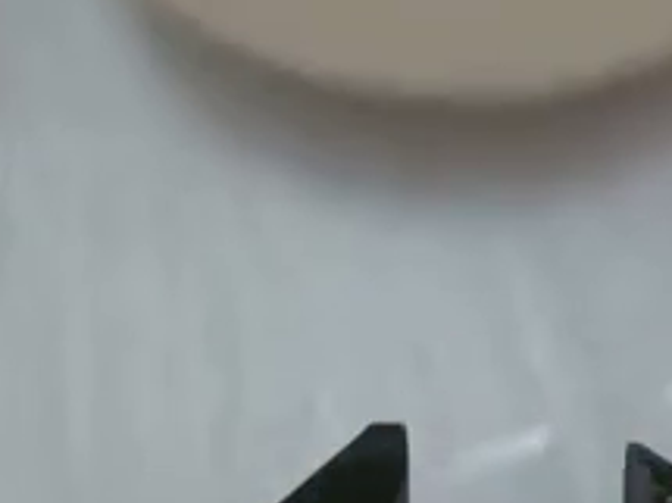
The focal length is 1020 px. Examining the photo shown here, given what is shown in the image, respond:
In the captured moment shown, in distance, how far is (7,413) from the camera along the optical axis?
231 millimetres

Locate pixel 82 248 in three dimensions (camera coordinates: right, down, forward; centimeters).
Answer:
(-5.9, -0.1, 24.2)

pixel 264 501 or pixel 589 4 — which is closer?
pixel 264 501

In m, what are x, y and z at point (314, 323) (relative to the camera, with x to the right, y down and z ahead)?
(-0.005, 0.016, 0.230)

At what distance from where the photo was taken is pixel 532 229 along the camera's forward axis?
0.762 feet

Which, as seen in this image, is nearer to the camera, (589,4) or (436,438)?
(436,438)

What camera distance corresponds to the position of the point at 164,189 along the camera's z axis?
0.803ft

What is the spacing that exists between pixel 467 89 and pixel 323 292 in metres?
0.060

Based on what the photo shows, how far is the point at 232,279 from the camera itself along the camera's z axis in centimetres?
23.5

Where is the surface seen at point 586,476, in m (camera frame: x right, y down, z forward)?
(0.054, 0.049, 0.213)

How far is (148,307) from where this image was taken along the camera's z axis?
235 millimetres

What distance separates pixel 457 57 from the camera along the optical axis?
248 mm

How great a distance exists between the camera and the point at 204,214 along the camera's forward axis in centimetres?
24.2

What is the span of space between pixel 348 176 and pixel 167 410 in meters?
0.068

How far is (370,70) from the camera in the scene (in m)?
0.249

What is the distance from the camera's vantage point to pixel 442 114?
9.63 inches

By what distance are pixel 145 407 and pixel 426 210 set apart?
3.08 inches

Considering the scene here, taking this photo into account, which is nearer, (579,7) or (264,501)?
(264,501)

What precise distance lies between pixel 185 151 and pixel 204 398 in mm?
61

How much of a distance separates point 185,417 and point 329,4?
0.108 meters

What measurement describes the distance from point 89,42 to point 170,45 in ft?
0.068
